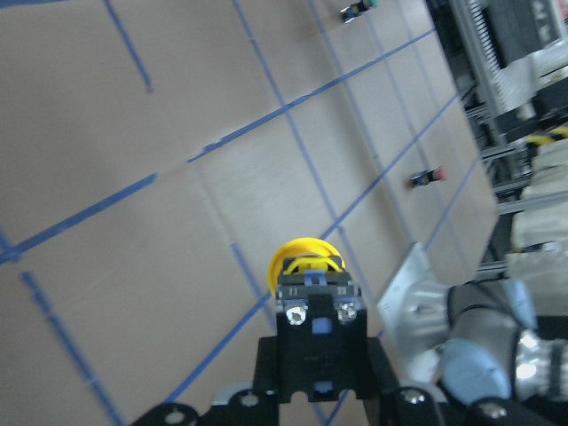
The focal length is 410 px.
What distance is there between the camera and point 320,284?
0.146 meters

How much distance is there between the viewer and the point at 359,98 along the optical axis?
3.155ft

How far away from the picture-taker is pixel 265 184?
681 millimetres

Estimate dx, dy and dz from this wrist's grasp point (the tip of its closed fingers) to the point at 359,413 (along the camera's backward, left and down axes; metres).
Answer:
(-0.577, -0.119, 0.298)

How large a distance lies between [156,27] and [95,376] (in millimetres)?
463

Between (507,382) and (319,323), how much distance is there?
60.2cm

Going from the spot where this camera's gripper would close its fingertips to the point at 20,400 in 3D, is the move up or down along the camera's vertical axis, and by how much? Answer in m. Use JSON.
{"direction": "down", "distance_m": 0.118}

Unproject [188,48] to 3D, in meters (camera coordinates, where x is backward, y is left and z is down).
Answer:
(-0.618, 0.147, -0.250)

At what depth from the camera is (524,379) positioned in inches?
23.84

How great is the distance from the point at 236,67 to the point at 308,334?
2.064 ft

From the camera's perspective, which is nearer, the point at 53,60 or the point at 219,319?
the point at 53,60

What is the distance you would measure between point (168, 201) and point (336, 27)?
0.641 m

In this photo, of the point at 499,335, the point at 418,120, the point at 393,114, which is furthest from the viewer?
the point at 418,120

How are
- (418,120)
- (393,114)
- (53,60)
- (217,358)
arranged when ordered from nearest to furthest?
(53,60) < (217,358) < (393,114) < (418,120)

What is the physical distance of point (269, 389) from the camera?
4.72 inches

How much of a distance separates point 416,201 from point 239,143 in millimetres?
597

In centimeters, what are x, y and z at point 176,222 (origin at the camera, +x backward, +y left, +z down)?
(-54.5, 14.6, 1.0)

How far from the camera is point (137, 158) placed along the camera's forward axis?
0.522 m

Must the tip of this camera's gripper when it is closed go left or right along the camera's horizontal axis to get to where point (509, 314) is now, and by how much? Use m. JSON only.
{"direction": "right", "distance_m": 0.362}

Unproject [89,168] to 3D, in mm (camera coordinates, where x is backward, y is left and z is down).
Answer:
(-476, 228, -54)

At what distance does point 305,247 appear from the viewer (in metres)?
0.189

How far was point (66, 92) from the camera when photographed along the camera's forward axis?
0.473 m

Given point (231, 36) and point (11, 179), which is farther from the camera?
point (231, 36)

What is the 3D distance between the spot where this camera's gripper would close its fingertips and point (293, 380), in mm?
29

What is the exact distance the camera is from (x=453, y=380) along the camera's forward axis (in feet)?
2.004

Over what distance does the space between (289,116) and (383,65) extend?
46.0 cm

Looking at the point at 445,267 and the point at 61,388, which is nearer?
the point at 61,388
